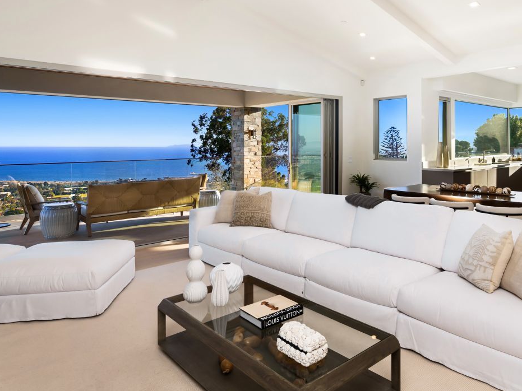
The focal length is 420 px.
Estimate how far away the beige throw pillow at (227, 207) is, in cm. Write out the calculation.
Edge pixels: (228, 190), (222, 223)
Real size ≈ 36.4 cm
Size in pixels = √((228 - 222)² + (223 - 190)²) = 34 px
Distance from the camera = focal length × real size / size in pixels = 420 × 36.4 / 34 = 449.6 cm
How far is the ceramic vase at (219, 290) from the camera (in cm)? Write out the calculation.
Edge pixels: (220, 270), (219, 306)
Real size ≈ 21.9 cm
Size in pixels = √((220 - 219)² + (306 - 270)²) = 36 px
Distance from the camera = focal length × real size / size in pixels = 420 × 21.9 / 36 = 255.5 cm
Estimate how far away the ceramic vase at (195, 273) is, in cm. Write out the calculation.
Edge pixels: (200, 245), (192, 303)
Real size ≈ 37.0 cm
Size in pixels = √((200 - 192)² + (303 - 245)²) = 59 px
Distance from the camera = focal length × real size / size in pixels = 420 × 37.0 / 59 = 263.4 cm
